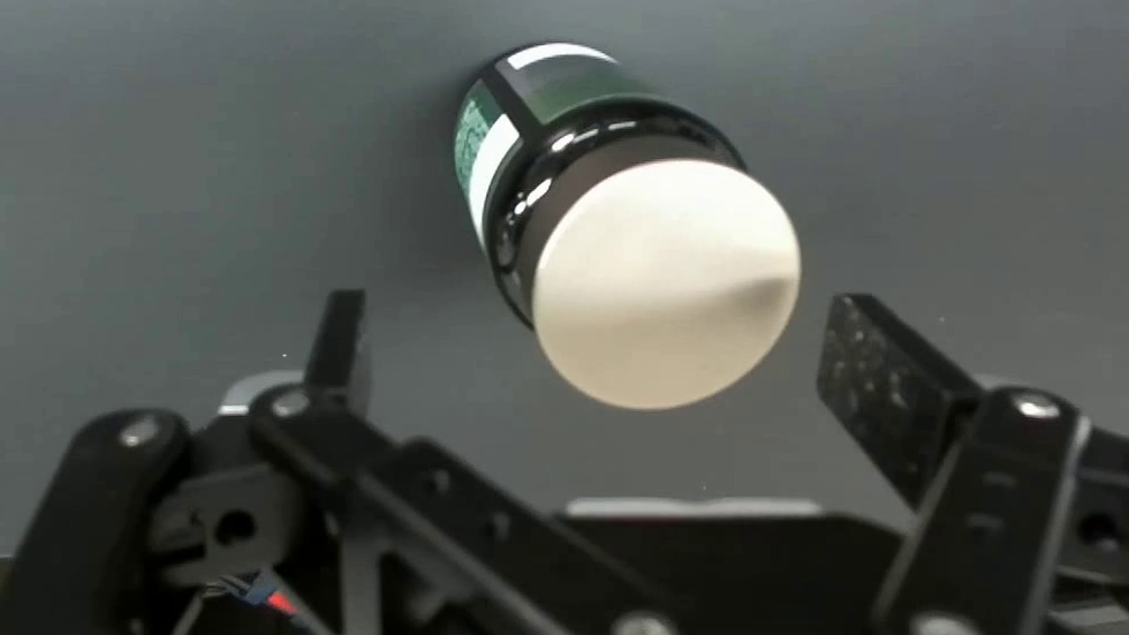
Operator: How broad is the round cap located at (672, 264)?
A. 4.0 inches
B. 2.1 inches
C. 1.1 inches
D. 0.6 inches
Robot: B. 2.1 inches
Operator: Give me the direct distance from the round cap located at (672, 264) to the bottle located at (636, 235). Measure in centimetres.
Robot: 1.0 centimetres.
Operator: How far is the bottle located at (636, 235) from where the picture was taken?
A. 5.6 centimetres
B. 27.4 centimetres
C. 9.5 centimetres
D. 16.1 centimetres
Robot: D. 16.1 centimetres
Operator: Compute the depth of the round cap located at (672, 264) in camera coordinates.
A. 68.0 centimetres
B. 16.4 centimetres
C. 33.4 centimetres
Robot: B. 16.4 centimetres
